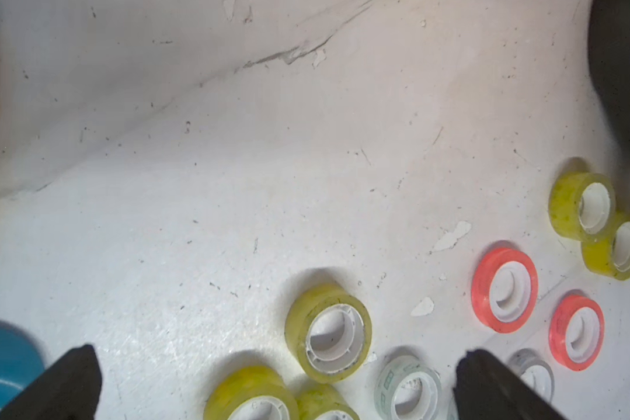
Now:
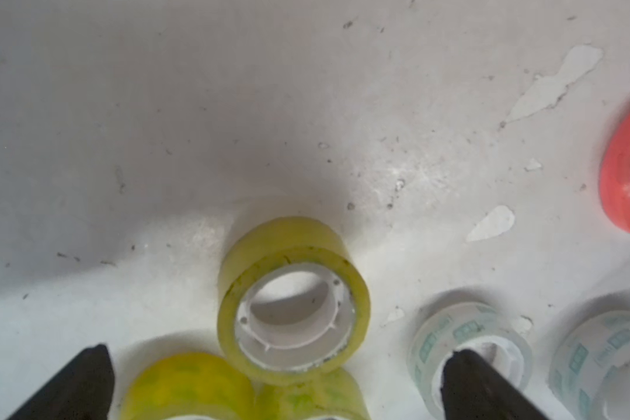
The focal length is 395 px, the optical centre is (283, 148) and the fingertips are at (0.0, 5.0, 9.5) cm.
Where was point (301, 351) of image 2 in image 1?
[332, 363]
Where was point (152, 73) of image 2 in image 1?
[286, 194]
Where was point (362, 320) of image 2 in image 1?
[366, 346]
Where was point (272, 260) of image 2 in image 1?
[332, 299]
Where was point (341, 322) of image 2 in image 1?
[353, 348]
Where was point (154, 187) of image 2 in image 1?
[270, 253]
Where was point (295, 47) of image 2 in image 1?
[349, 196]
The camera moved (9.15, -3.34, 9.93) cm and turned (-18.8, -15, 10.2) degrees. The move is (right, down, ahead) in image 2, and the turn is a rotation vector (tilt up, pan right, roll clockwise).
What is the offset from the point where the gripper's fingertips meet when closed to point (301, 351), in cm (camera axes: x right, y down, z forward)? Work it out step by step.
Match in image 1: (332, 363)
Lens distortion: small
Without the rotation = (332, 363) rotated by (18.8, 15, -10.2) degrees = (457, 205)
Shift in x = 457 - 301 = 156 px
Pixels from centre = 457 - 283 = 174 px
Depth = (focal length * move right - pixels from centre * move ahead) / shift = (395 * 9.15 - 174 * 9.93) / 156 = (3614.25 - 1727.82) / 156 = 1886.43 / 156 = 12.1 cm
Right of the camera ~ 0.6 cm
Down from the camera ~ 5.8 cm
Offset = (right, down, depth) - fingertips = (0.6, 5.8, 12.1) - (0.0, 5.0, 9.5) = (0.6, 0.8, 2.6) cm
Would closing now pinch that exact spot? no
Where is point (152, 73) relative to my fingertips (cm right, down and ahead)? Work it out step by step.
Match in image 1: (286, 194)
Lens distortion: small
Without the rotation = (286, 194) rotated by (18.8, 15, -10.2) degrees = (390, 51)
Shift in x = 390 - 152 = 238 px
Pixels from centre = 390 - 283 = 107 px
Depth = (focal length * move right - pixels from centre * move ahead) / shift = (395 * 9.15 - 107 * 9.93) / 238 = (3614.25 - 1062.51) / 238 = 2551.74 / 238 = 10.7 cm
Right of the camera = (x - centre x) * depth / focal length = (152 - 283) * 10.7 / 395 = -3.5 cm
Down from the camera = (y - centre y) * depth / focal length = (73 - 148) * 10.7 / 395 = -2.0 cm
Offset = (right, down, depth) - fingertips = (-3.5, -2.0, 10.7) - (0.0, 5.0, 9.5) = (-3.5, -7.0, 1.2) cm
Would closing now pinch that exact spot? no
